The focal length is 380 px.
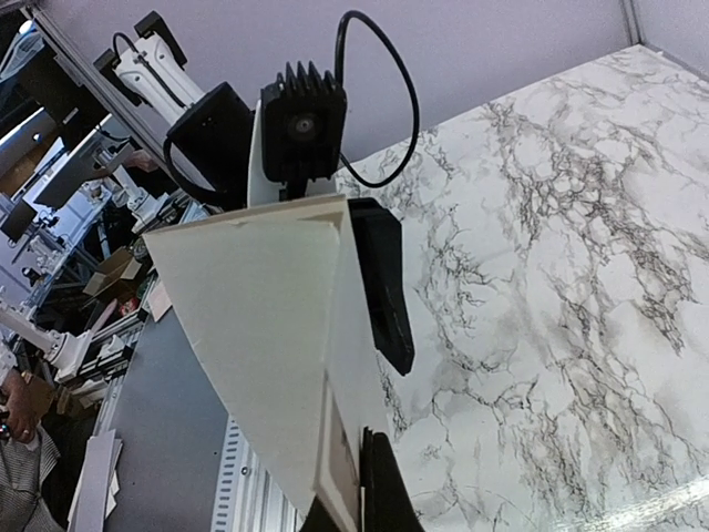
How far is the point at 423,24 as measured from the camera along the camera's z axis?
23.13 inches

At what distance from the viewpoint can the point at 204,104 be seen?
0.717 ft

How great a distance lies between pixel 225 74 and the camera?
2.163 feet

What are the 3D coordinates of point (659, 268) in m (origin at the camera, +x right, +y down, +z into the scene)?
(0.304, 0.005, 0.284)

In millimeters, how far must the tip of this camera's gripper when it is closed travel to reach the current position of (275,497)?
338

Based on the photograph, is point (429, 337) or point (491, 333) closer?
point (491, 333)

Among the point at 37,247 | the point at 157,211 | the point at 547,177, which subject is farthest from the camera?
the point at 37,247

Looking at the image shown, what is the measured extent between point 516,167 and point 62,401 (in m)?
2.691

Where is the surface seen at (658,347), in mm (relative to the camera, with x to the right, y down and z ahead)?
(268, 71, 245)

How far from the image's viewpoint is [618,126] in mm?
419

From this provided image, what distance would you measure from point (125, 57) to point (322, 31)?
38.9 cm

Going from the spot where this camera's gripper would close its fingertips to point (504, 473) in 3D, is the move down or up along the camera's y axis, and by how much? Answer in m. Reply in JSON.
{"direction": "down", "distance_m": 0.119}

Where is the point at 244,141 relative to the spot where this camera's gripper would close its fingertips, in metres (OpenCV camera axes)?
(-0.068, -0.133, 0.145)

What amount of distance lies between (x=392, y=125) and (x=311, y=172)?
60.6cm

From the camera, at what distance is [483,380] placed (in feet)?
1.074

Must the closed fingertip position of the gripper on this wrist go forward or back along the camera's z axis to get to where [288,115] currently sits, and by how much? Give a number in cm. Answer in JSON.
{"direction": "forward", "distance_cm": 5.7}

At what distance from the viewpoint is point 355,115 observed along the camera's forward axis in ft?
2.355

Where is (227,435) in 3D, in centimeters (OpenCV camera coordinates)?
(-15.4, 22.4, 45.2)

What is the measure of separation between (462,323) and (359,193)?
0.342 m

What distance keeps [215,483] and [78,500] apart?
1.328ft

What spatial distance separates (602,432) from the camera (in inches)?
9.29

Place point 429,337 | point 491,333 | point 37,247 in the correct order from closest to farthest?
1. point 491,333
2. point 429,337
3. point 37,247

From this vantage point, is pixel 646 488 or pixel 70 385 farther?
pixel 70 385

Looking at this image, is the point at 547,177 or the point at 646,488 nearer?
the point at 646,488

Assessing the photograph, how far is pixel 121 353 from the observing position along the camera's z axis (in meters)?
0.731

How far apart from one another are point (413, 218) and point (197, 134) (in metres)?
0.362

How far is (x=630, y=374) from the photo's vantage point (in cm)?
24.9
